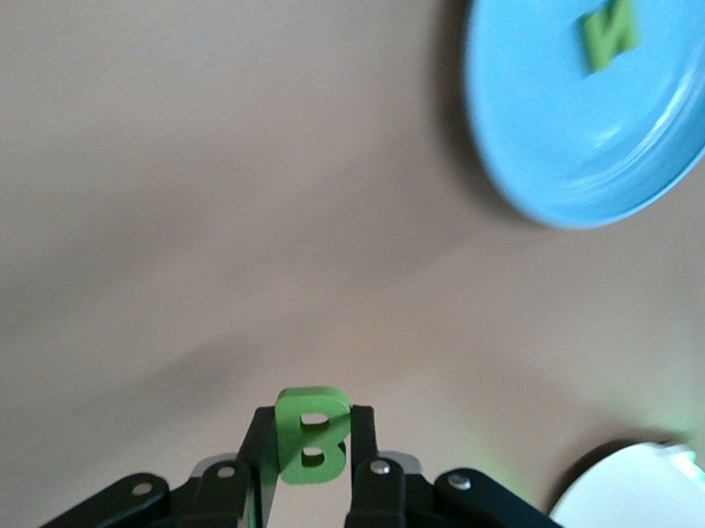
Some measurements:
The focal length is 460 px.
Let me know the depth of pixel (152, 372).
Around 234 millimetres.
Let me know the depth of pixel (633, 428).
Around 431 millimetres.
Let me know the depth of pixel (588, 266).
Around 324 millimetres.
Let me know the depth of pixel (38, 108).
Around 176 millimetres.
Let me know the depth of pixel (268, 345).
Around 253 millimetres.
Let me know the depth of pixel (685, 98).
Around 288 millimetres.
